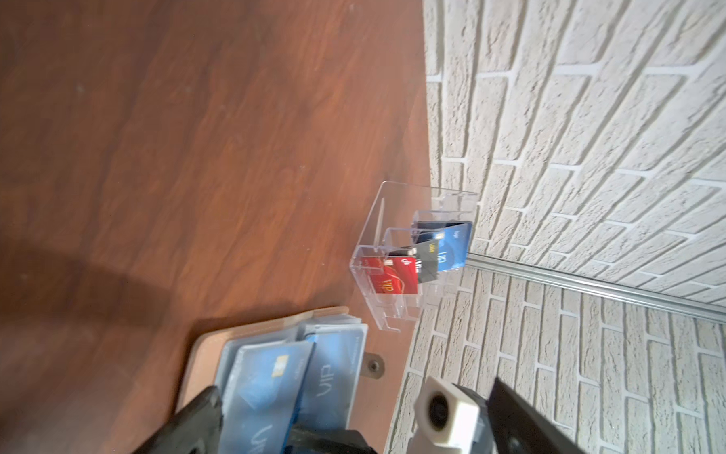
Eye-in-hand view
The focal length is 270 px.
Of the two, the spot at (194, 244) and the spot at (268, 442), which is closest to the camera?
(A) the spot at (268, 442)
(B) the spot at (194, 244)
B
Please tell me the depth of the spot at (526, 330) as seen from the camera.
(A) 36.7 cm
(B) 79.0 cm
(C) 7.9 cm
(D) 17.1 cm
B
distance from camera to the spot at (502, 240)?
(A) 78.1 cm
(B) 40.5 cm
(C) 21.0 cm
A
distance from the spot at (108, 30) to the spot at (502, 240)?
(A) 276.0 cm
(B) 47.2 cm
(C) 153.2 cm
(D) 85.0 cm
D
the depth at the spot at (279, 91)?
(A) 9.2 cm
(B) 21.0 cm
(C) 31.9 cm
(D) 13.9 cm
D
I want to know how far the spot at (108, 30) is from the camera.
(A) 7.6 cm
(B) 15.1 cm
(C) 2.0 cm
(D) 3.9 cm
A
Quick one: depth of the spot at (97, 78)?
(A) 7.5 cm
(B) 21.4 cm
(C) 12.7 cm
A
